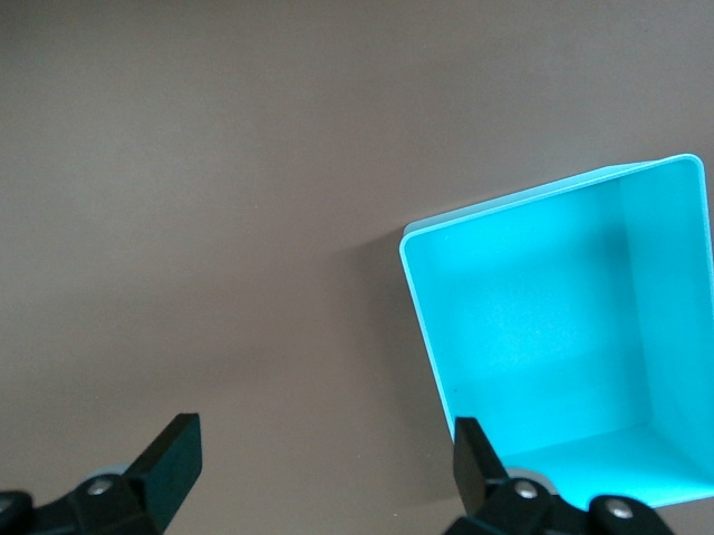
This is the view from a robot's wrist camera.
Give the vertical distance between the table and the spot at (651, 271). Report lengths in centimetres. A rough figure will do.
around 3 cm
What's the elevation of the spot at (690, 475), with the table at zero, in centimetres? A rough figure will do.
around 8 cm
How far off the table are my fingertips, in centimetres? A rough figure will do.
around 30 cm
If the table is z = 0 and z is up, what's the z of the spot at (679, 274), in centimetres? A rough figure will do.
around 7 cm
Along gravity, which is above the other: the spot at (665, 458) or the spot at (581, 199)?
the spot at (665, 458)
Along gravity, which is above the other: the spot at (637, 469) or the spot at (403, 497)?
the spot at (637, 469)
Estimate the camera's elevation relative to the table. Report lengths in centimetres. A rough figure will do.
around 44 cm
